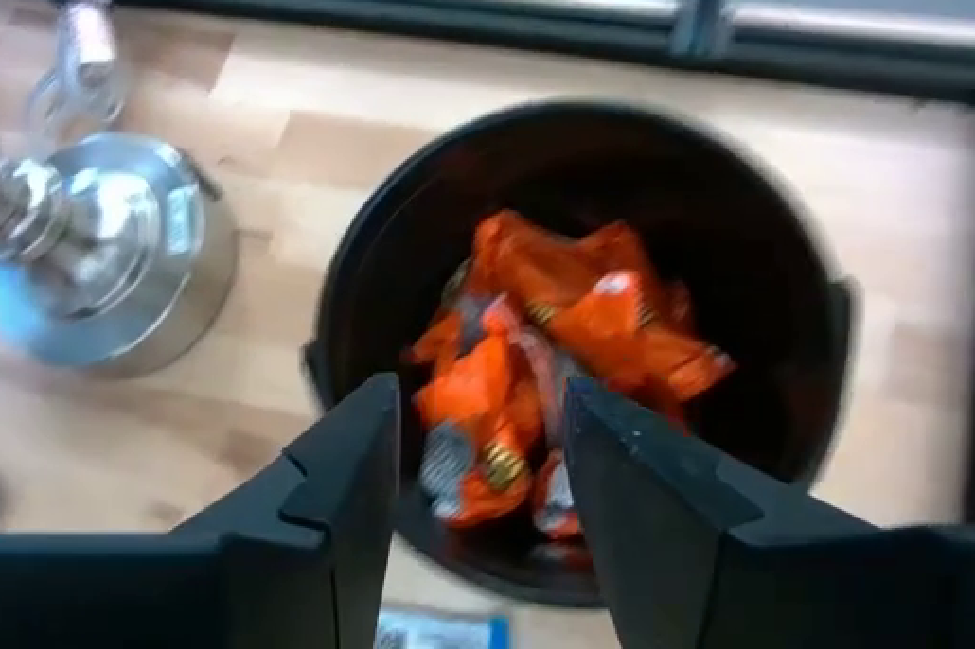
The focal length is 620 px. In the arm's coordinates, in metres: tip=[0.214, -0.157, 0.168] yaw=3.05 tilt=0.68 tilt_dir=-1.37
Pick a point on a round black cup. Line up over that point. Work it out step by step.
Round black cup: pixel (784, 292)
Going straight down, the gripper lands at: (540, 443)
Gap right in the picture ≈ 0.076 m
Gap up in the picture ≈ 0.041 m
Picture right, in the arm's axes = (cos(yaw), sin(yaw)) = (cos(3.05), sin(3.05)) = (-0.996, 0.091)
Picture up, in the arm's axes = (-sin(yaw), cos(yaw)) = (-0.091, -0.996)
Move = gap right × picture right + gap up × picture up = 0.076 × (-0.996, 0.091) + 0.041 × (-0.091, -0.996) = (-0.079, -0.034) m
New position = tip + move = (0.214, -0.157) + (-0.079, -0.034) = (0.135, -0.191) m
Distance to move = √((-0.079)² + (-0.034)²) = 0.086 m
Lined up before the move (within 0.02 m)? 0.086 ≥ 0.02, so no
